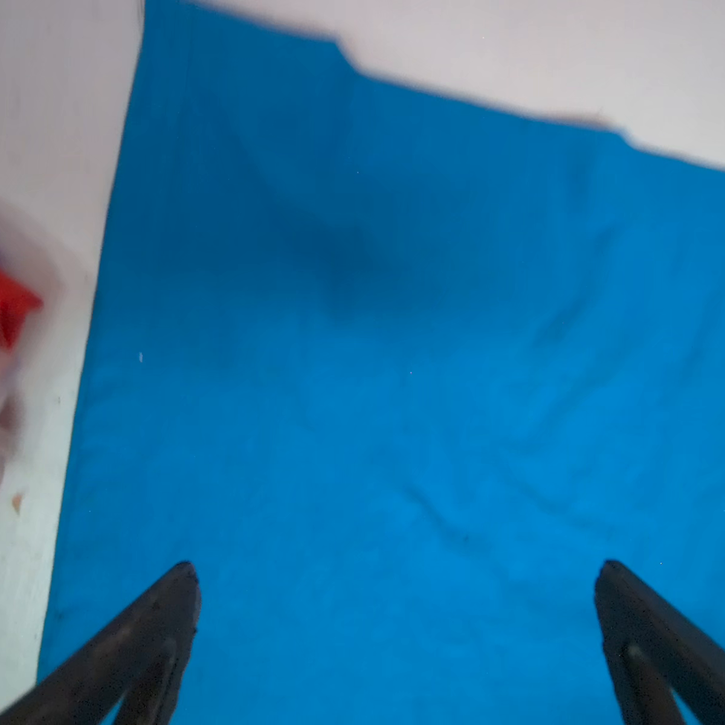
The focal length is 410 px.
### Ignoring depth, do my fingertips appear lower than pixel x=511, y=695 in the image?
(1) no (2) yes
(1)

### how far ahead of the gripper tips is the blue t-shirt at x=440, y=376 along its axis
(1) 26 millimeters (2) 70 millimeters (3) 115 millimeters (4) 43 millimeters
(3)

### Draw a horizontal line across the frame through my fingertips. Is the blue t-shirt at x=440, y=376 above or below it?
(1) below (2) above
(2)

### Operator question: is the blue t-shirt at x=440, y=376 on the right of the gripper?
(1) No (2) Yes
(2)

